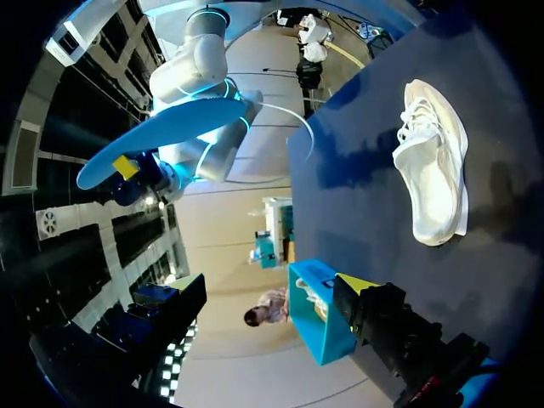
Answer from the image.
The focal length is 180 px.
Prompt: From where the camera is, is the surface at column 287, row 206 the more distant one compared to the surface at column 333, row 231? Write 1 for yes and 0 for no.
Response: 1

Prompt: Which is further into the scene, the surface at column 184, row 201 or the surface at column 329, row 342?
Response: the surface at column 184, row 201

Prompt: please estimate depth for the surface at column 169, row 140
Answer in centimeters.
Response: 19 cm

Prompt: Is the surface at column 286, row 308 farther from the camera than the surface at column 290, row 132? Write 1 for yes and 0 for no.
Response: 0

Prompt: What is the true 3D distance from the surface at column 329, row 342 to the surface at column 290, row 132? Answer in centimeters.
Response: 224 cm

Prompt: how far is it the surface at column 286, row 308 to the surface at column 169, row 140
Answer in centimeters.
Response: 185 cm

